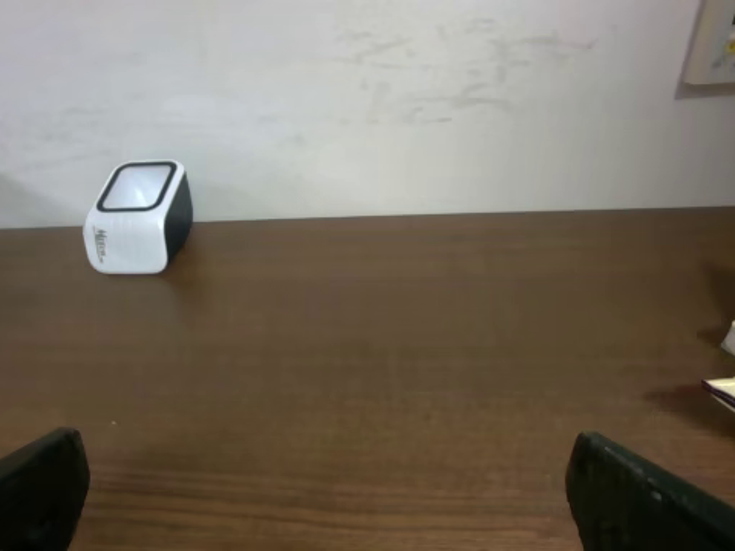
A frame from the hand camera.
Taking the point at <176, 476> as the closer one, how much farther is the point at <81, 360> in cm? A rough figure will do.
10 cm.
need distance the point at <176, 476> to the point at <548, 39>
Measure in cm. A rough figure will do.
54 cm.
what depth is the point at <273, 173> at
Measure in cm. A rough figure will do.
61 cm.
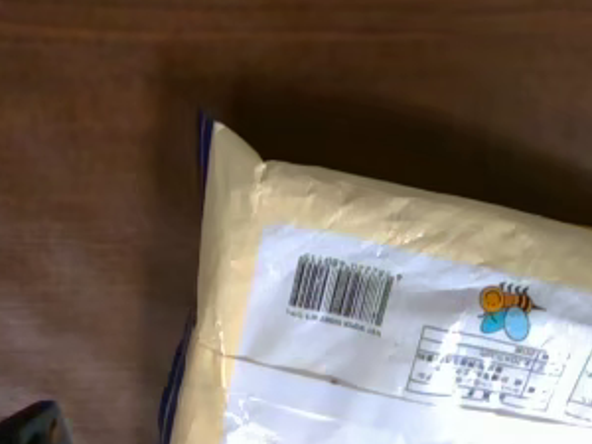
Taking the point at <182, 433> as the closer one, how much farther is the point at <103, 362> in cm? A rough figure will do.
4 cm.
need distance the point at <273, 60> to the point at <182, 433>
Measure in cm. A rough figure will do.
11 cm.
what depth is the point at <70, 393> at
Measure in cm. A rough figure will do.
23 cm.
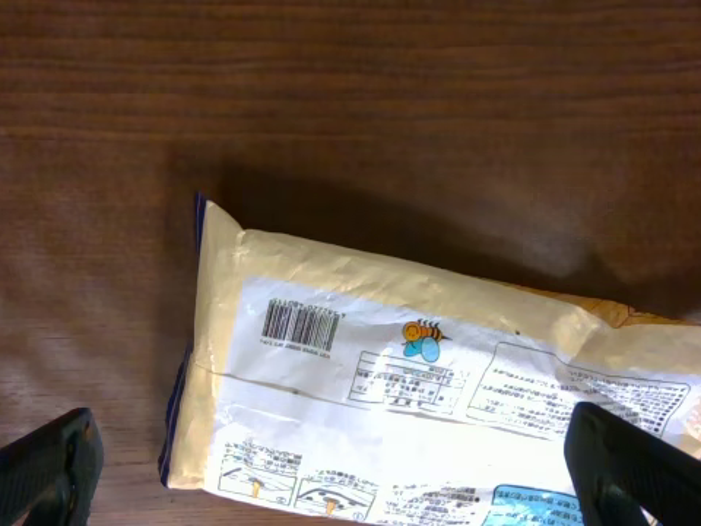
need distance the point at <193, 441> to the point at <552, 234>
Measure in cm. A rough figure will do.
16 cm.
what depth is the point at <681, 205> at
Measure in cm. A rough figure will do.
20 cm.
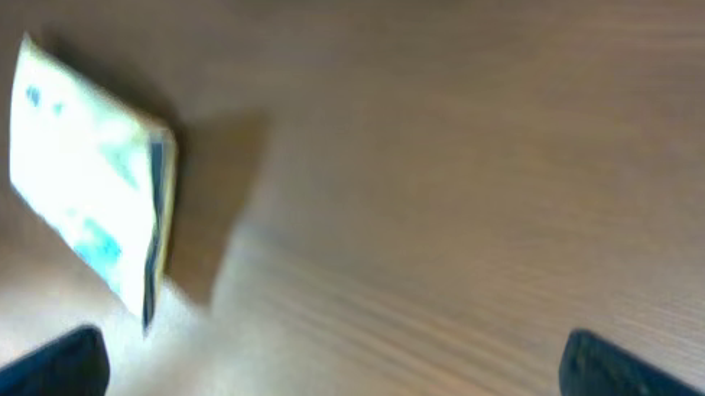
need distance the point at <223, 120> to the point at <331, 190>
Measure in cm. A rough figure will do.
9 cm.
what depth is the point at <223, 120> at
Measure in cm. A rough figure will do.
30 cm.
